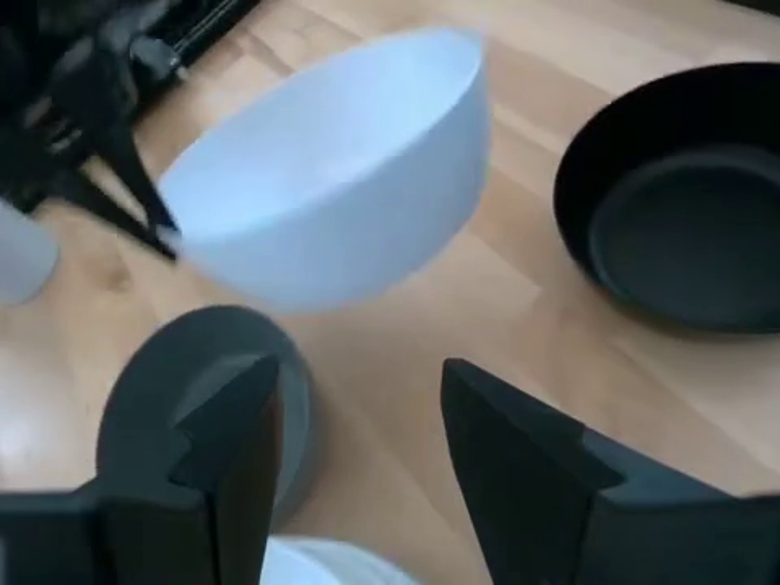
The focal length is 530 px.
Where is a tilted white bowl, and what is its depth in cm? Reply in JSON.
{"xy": [325, 163], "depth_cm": 28.8}
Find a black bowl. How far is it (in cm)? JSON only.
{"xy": [707, 205], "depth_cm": 31.4}
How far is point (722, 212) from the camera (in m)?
0.309
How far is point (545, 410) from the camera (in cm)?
8.1
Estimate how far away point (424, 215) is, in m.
0.195
